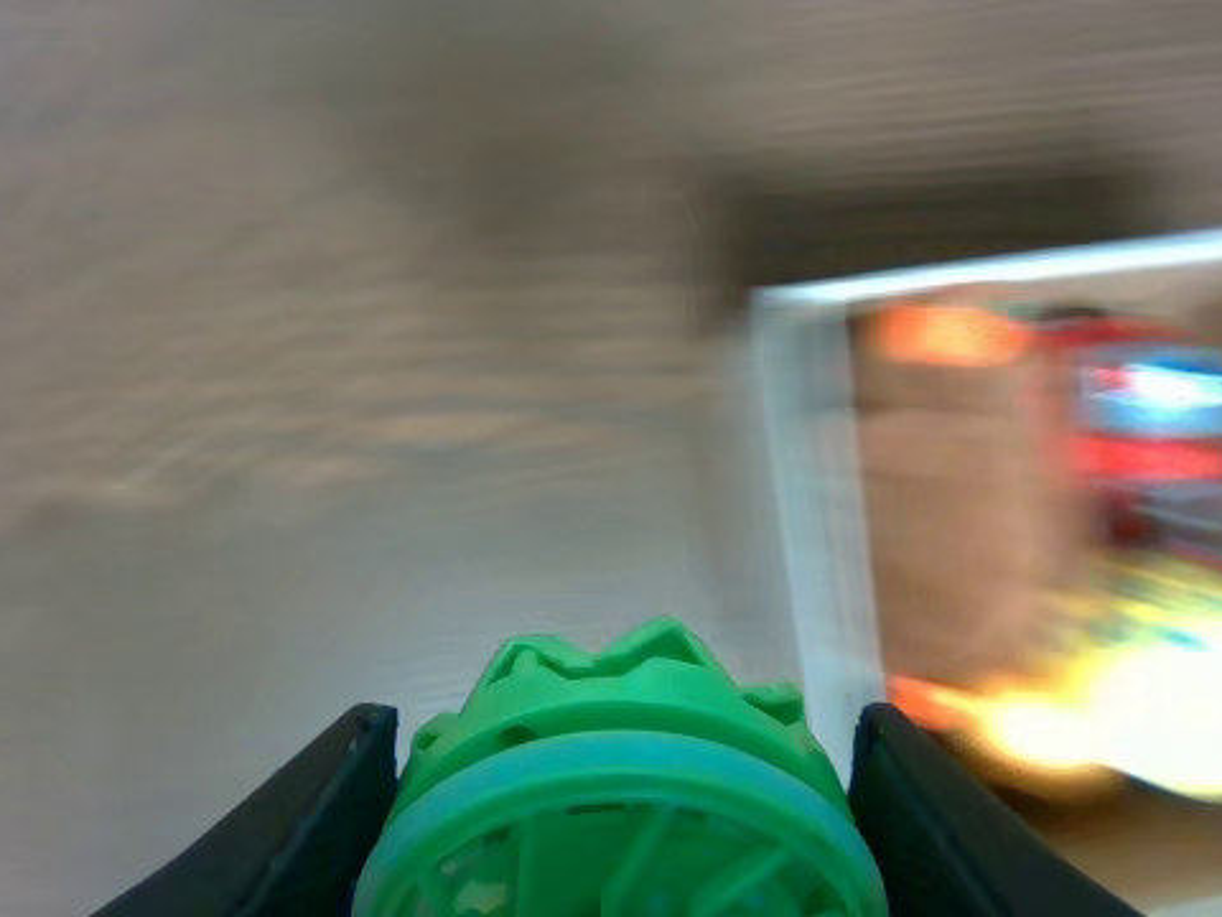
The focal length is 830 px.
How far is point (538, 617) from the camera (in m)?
0.31
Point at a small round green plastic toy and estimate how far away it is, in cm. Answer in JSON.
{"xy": [619, 790], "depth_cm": 6.9}
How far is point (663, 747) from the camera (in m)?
0.07
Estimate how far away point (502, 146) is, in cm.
31.7
